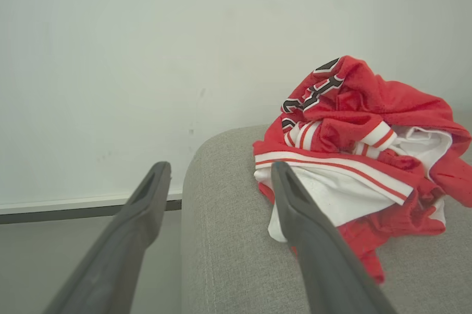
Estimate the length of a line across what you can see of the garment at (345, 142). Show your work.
True span ≈ 19.0 cm
Edges: (287, 98), (443, 215)
Apparent span = sqrt((443 - 287)^2 + (215 - 98)^2) = 195 px
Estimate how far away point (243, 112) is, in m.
0.552
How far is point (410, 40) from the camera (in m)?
0.493
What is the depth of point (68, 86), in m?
0.480
